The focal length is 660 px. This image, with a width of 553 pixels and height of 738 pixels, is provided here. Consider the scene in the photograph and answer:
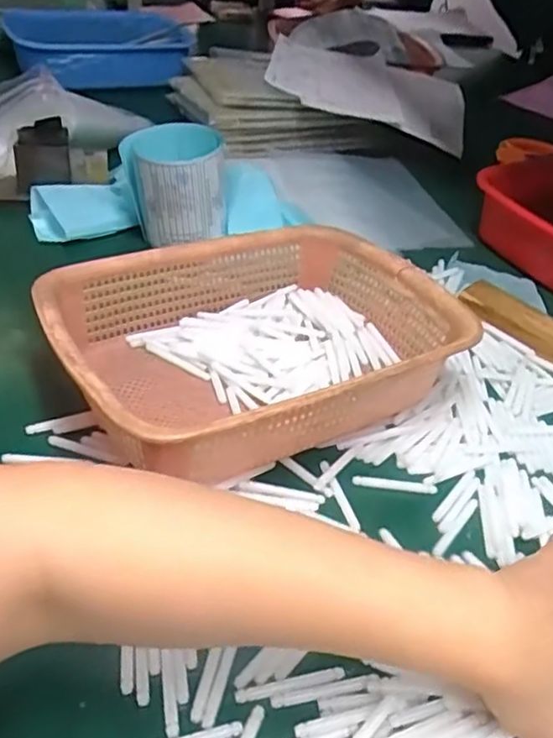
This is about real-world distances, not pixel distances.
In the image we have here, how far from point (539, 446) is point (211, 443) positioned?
10.26 inches

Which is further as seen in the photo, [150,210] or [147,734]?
[150,210]

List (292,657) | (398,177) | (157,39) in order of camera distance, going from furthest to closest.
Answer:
(157,39) → (398,177) → (292,657)

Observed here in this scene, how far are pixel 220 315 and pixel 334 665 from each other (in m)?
0.304

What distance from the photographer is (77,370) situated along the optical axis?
389 millimetres

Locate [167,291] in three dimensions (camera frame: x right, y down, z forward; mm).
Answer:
(-90, -64, 539)

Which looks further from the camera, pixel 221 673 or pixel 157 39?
pixel 157 39

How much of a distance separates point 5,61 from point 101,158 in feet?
1.650

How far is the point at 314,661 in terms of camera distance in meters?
0.353

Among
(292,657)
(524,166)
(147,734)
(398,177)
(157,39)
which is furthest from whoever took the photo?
(157,39)

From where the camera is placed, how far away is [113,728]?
1.047 ft

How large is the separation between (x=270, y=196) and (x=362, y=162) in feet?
0.714

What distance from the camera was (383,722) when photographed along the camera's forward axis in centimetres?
32.7

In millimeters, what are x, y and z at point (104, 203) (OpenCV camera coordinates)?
(-184, -176, 697)

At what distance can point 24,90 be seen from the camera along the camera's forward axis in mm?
686

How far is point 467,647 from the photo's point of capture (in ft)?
0.884

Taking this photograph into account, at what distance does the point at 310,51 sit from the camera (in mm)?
950

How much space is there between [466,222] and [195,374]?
48.9 centimetres

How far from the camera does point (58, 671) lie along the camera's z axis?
0.335 m

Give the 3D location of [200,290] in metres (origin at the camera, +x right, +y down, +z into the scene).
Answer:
(-0.064, -0.066, 0.556)

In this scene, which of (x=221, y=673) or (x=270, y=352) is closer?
(x=221, y=673)

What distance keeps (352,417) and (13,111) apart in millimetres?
519

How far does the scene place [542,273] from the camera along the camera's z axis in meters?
0.688
